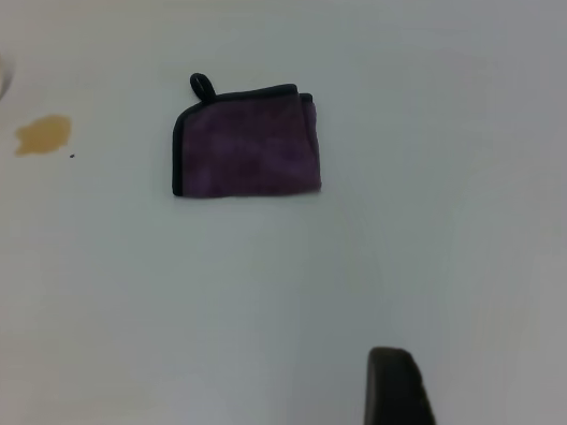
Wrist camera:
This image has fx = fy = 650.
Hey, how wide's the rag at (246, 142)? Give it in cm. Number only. 12.9
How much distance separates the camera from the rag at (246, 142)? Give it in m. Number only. 0.576
